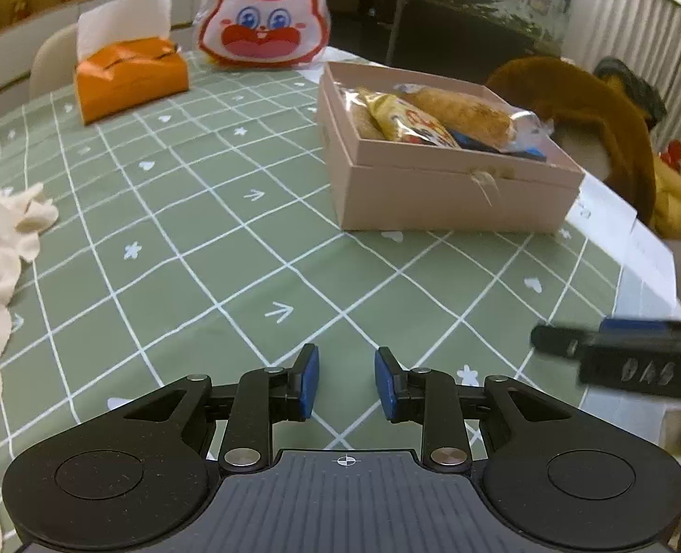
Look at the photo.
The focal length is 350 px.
Q1. How far is the box at x=438, y=190 from me, looking through this camera (centimetres)?
A1. 22.1 cm

Q2. Let me know the depth of the table at x=204, y=241. Give it in centimetres.
A2. 21.4 cm

Q3. Determine whether point x=617, y=237 or point x=507, y=21 is closer to the camera.
A3. point x=617, y=237

Q4. Next, the distance between point x=617, y=237 and point x=275, y=116. Give it in centimetres.
A4. 40.2 cm

Q5. Estimate how far the table at x=204, y=241 lies from the box at x=438, y=190 in the physical scene. Give it in centimetres.
A5. 15.7 cm

